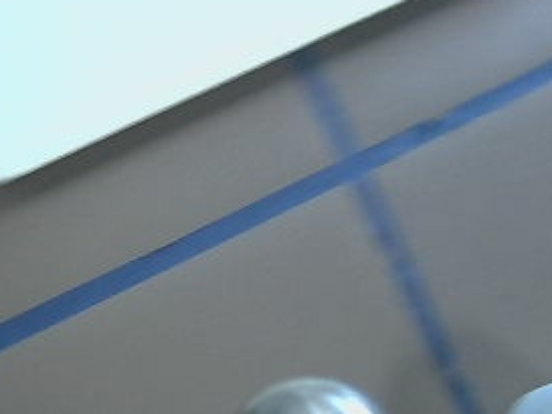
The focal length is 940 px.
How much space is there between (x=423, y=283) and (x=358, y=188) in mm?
53

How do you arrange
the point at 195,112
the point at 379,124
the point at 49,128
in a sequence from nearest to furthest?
1. the point at 49,128
2. the point at 195,112
3. the point at 379,124

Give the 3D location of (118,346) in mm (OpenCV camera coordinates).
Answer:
(-64, 56, 376)

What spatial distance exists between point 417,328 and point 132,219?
0.14 m

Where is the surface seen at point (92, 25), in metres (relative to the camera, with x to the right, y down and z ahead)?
(-0.078, -0.077, 0.407)

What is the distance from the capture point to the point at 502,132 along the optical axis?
47.1 centimetres

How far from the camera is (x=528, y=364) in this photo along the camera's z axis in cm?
44.2

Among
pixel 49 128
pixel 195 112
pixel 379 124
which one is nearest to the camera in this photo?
pixel 49 128

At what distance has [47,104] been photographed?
390mm

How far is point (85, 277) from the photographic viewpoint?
0.38 m

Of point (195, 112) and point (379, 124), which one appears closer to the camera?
point (195, 112)

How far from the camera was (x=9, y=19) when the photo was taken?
395 mm

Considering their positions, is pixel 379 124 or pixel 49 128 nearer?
pixel 49 128

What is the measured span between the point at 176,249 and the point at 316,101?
0.10m

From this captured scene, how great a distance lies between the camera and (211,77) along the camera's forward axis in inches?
16.35

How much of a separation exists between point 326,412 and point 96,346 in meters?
0.21

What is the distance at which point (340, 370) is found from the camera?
40.8 centimetres

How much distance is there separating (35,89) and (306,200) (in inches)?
4.95

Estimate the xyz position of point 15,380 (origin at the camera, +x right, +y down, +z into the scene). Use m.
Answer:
(-0.101, 0.067, 0.358)

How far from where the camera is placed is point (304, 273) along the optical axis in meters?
0.41

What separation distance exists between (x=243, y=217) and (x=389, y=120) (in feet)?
0.29

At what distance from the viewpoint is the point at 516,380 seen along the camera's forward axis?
0.44 m
